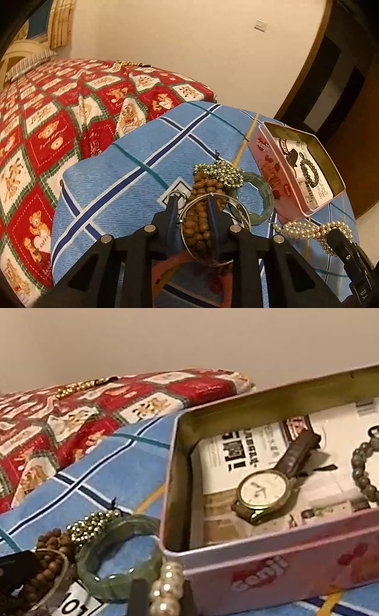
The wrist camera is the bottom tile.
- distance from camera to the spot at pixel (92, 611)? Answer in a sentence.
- The distance from the camera to the spot at pixel (92, 611) is 19.9 cm.
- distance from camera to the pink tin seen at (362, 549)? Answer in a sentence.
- The distance from the camera to the pink tin seen at (362, 549) is 14.8 cm.
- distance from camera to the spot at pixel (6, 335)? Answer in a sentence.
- The distance from the camera to the spot at pixel (6, 335) is 207.3 cm.
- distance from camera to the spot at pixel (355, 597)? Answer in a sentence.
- The distance from the camera to the spot at pixel (355, 597) is 15.7 cm.
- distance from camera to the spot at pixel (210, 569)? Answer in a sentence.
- The distance from the camera to the spot at pixel (210, 569) is 15.6 cm.
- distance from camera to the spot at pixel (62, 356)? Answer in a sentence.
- The distance from the camera to the spot at pixel (62, 356) is 211.6 cm.
